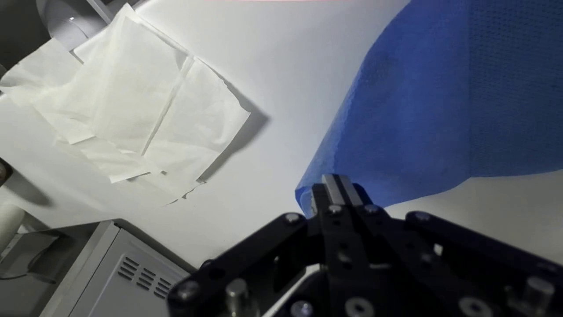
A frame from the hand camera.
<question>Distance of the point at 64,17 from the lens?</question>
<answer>The camera is 18.9 inches from the point at 64,17.</answer>
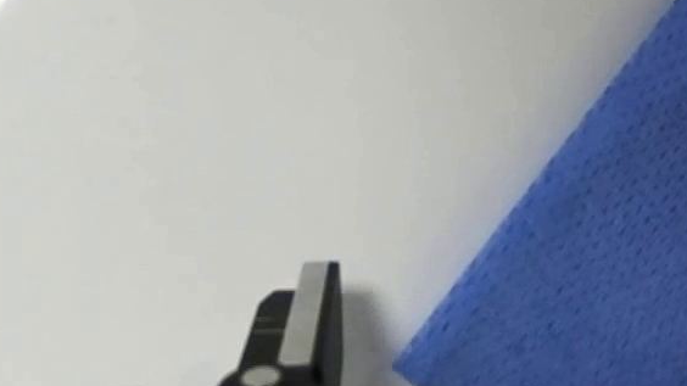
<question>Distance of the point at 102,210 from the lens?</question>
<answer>The camera is 6.0 inches from the point at 102,210.</answer>
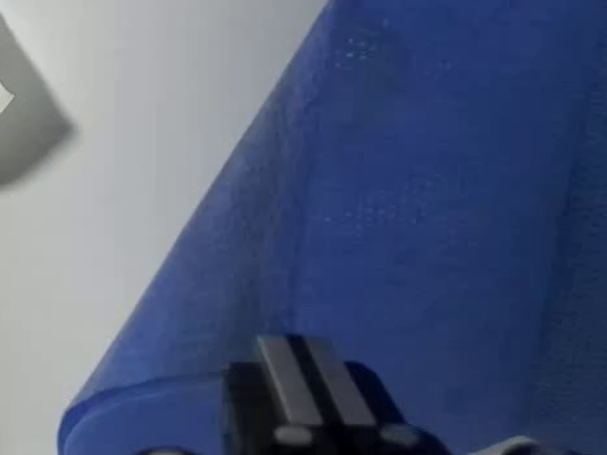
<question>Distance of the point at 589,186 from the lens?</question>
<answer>The camera is 12.4 inches from the point at 589,186.</answer>
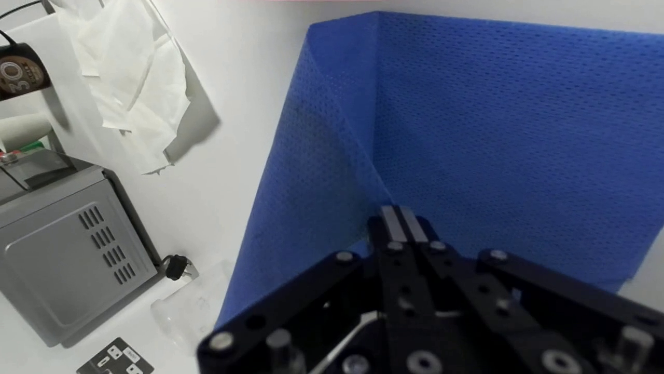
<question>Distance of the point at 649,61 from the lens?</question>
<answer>The camera is 6.9 inches from the point at 649,61.</answer>
